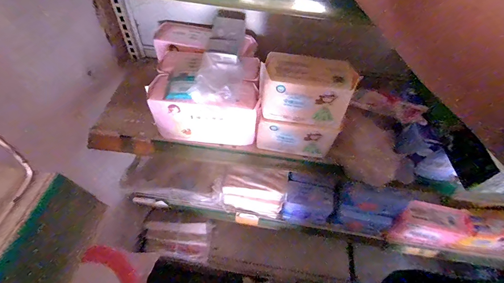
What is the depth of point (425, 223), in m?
0.873
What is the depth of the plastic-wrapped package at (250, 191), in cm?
92.3
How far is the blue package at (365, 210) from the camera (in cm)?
90.6
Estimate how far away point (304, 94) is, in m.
0.512
